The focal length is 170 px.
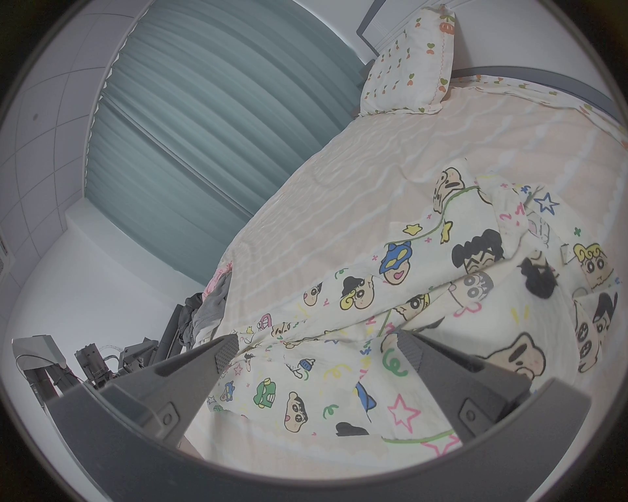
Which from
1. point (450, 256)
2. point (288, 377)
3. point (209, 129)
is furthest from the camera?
point (209, 129)

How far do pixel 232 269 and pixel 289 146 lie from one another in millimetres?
1122

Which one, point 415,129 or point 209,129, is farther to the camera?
point 209,129

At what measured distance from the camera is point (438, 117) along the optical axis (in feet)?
0.923

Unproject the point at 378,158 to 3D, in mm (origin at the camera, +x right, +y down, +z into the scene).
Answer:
(163, -233, 376)

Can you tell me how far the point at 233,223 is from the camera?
1.729 meters

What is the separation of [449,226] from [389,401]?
154 millimetres

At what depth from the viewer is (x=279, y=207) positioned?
0.858m

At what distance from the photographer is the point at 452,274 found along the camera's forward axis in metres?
0.118

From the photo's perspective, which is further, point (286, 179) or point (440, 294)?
point (286, 179)

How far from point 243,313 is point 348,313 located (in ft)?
1.151

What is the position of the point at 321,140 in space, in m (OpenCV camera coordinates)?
(0.070, -0.946, 1.285)

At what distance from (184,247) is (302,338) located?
7.828 ft

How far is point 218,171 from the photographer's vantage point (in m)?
1.379

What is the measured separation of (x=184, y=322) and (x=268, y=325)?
2.659ft

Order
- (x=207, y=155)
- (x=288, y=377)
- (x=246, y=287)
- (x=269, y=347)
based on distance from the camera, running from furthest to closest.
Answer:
(x=207, y=155) → (x=246, y=287) → (x=269, y=347) → (x=288, y=377)

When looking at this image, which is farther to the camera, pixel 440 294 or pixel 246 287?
pixel 246 287

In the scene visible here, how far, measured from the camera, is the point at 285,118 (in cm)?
115.3

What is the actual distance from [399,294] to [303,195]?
581 mm

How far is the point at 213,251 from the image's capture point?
1.957 metres

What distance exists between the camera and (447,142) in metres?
0.217

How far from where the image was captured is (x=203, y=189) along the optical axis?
57.61 inches

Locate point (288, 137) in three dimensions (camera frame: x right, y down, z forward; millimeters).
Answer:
(-211, -960, 1254)
